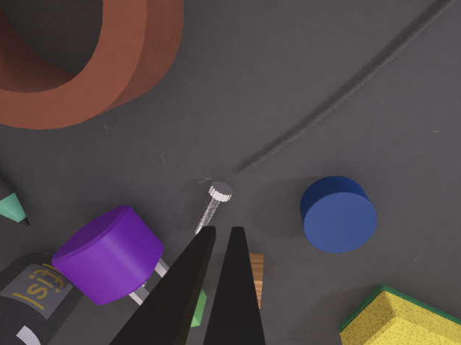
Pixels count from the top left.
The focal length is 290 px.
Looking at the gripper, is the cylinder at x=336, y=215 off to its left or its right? Right
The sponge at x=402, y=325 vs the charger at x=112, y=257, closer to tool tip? The charger
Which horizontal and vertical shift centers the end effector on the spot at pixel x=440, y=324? Right 5.6 inches; down 5.5 inches
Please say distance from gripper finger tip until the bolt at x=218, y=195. 3.3 inches
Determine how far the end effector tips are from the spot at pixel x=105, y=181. 5.2 inches
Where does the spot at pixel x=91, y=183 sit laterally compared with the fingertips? Left 4.0 inches
